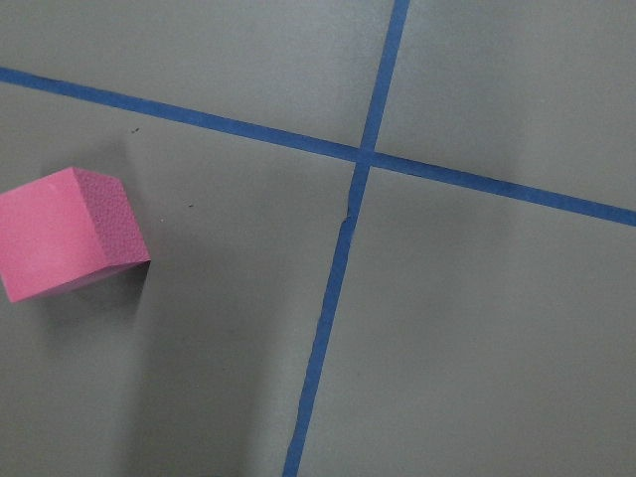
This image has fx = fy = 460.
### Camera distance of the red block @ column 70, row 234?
around 10.2 in

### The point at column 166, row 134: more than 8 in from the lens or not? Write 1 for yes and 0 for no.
1

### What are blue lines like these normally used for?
Marking out areas

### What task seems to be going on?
Probably picking up or placing a pink block

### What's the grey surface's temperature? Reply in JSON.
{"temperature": null, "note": "can't tell from the photo"}

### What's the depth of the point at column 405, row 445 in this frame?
around 12.4 in

